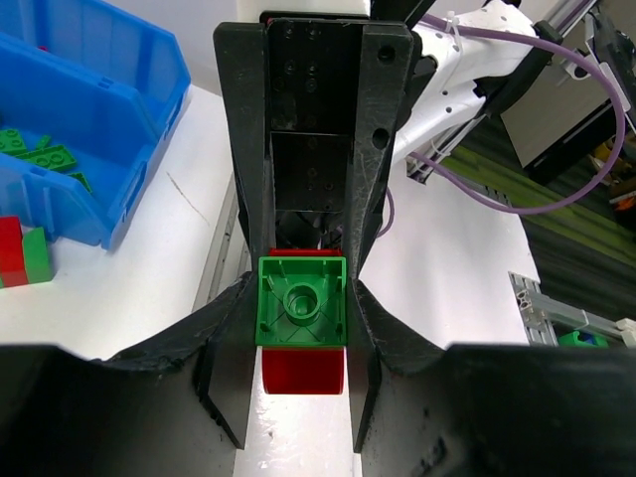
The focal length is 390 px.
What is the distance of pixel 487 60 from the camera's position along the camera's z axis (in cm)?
38.1

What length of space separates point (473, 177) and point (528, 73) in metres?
2.500

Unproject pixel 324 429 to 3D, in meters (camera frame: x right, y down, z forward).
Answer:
(0.007, 0.216, 0.446)

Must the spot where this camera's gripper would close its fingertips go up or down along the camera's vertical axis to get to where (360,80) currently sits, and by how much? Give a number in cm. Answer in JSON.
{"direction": "up", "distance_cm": 8.4}

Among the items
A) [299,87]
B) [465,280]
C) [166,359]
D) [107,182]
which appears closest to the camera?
[166,359]

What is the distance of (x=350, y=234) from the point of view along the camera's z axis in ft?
0.547

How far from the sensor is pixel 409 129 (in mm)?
451

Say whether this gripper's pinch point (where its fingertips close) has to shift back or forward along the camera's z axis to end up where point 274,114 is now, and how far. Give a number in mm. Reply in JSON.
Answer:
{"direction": "forward", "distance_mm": 40}

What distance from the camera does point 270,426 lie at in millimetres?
419

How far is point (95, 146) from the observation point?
19.20 inches

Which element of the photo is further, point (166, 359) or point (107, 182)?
point (107, 182)

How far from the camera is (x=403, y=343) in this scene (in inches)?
3.26

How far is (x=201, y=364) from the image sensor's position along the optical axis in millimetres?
74

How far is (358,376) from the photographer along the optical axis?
94 mm

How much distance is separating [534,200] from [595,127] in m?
0.653

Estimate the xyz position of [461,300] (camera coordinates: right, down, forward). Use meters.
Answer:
(0.249, 0.102, 0.675)

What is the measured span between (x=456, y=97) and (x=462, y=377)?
472 millimetres

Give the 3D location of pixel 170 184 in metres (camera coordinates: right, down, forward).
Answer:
(-0.203, -0.079, 0.535)

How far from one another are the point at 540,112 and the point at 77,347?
12.116 ft

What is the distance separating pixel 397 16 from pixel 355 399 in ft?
0.730

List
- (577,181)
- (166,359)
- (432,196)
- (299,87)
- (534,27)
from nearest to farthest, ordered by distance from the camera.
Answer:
(166,359)
(299,87)
(534,27)
(432,196)
(577,181)

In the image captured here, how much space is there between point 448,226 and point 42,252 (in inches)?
26.28

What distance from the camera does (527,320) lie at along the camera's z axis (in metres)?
0.725

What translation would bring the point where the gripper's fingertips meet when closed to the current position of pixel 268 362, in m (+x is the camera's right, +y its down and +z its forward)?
(-0.013, 0.031, 0.004)

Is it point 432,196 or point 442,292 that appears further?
point 432,196

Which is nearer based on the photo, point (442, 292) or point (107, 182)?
point (107, 182)

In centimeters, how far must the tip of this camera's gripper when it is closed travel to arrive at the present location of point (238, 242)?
41.0
